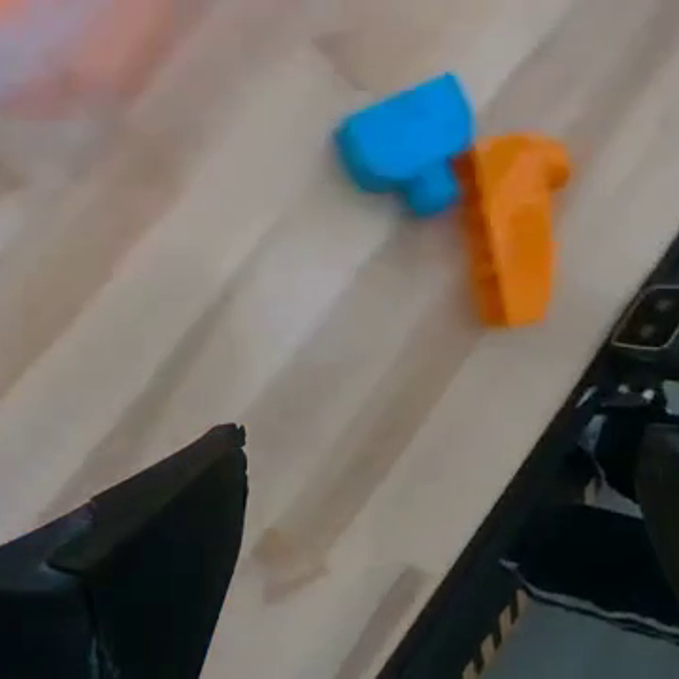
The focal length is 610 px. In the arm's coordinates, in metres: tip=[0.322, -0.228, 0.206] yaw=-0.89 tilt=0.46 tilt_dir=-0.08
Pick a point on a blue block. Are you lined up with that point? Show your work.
Blue block: pixel (398, 140)
Spot straight below the gripper: (280, 375)
Gap right in the image ≈ 0.052 m
Gap up in the image ≈ 0.112 m
Image right, in the arm's axes = (cos(yaw), sin(yaw)) = (cos(-0.89), sin(-0.89)) = (0.629, -0.777)
Image up, in the arm's axes = (-sin(yaw), cos(yaw)) = (0.777, 0.629)
Move = gap right · image right + gap up · image up = 0.052 · (0.629, -0.777) + 0.112 · (0.777, 0.629) = (0.120, 0.030) m
Goal = tip + move = (0.322, -0.228) + (0.120, 0.030) = (0.442, -0.198) m
Distance to move = √(0.120² + 0.030²) = 0.124 m
Lined up (within 0.02 m)? 0.124 ≥ 0.02, so no
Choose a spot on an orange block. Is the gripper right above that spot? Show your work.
Orange block: pixel (512, 170)
Spot straight below the gripper: (280, 375)
Gap right in the image ≈ 0.111 m
Gap up in the image ≈ 0.102 m
Image right, in the arm's axes = (cos(yaw), sin(yaw)) = (cos(-0.89), sin(-0.89)) = (0.629, -0.777)
Image up, in the arm's axes = (-sin(yaw), cos(yaw)) = (0.777, 0.629)
Move = gap right · image right + gap up · image up = 0.111 · (0.629, -0.777) + 0.102 · (0.777, 0.629) = (0.149, -0.022) m
Goal = tip + move = (0.322, -0.228) + (0.149, -0.022) = (0.471, -0.250) m
Distance to move = √(0.149² + (-0.022)²) = 0.151 m
Lined up (within 0.02 m)? 0.151 ≥ 0.02, so no
